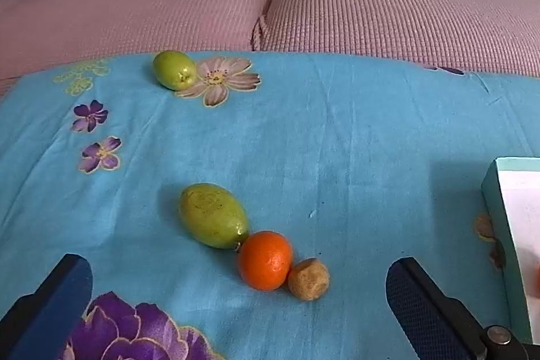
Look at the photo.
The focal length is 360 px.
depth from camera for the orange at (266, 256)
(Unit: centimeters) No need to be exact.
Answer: 20 centimeters
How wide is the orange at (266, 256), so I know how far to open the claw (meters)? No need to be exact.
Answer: 0.03 meters
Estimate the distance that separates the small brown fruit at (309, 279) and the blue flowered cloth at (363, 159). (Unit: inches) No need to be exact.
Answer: 5 inches
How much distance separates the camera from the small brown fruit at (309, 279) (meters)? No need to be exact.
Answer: 0.19 meters
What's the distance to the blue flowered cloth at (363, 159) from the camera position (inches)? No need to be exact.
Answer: 10 inches
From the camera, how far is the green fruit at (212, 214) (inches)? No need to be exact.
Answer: 9 inches
